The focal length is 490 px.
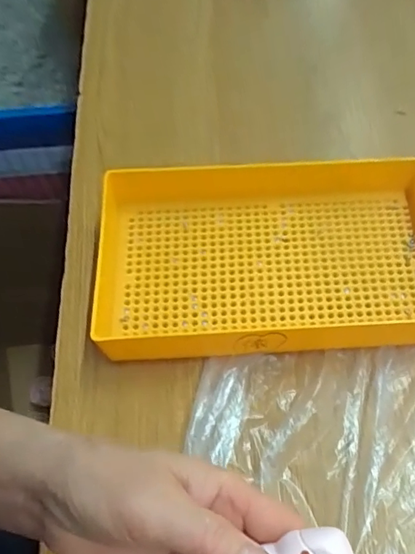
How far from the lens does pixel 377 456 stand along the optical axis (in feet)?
0.919

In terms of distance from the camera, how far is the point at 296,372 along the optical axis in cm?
33.9

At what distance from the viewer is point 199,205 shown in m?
0.432

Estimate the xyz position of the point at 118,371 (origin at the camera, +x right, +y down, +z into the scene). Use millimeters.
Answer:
(-62, 72, 365)

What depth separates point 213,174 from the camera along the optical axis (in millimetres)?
416

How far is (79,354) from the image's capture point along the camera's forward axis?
37.3cm

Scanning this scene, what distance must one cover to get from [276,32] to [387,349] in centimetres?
51.1

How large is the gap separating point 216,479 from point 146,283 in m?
0.206

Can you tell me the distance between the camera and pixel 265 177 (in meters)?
0.419

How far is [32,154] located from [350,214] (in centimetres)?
91.0

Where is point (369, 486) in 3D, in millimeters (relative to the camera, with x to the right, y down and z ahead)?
(100, 128, 272)

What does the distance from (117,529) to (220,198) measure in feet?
0.983

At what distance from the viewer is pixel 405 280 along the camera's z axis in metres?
0.369

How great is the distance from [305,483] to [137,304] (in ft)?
0.595

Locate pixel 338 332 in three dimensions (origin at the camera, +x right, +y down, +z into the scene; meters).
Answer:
(0.088, 0.038, 0.319)

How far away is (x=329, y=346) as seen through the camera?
333mm

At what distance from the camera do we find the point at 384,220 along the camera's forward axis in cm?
40.3

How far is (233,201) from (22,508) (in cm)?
28.9
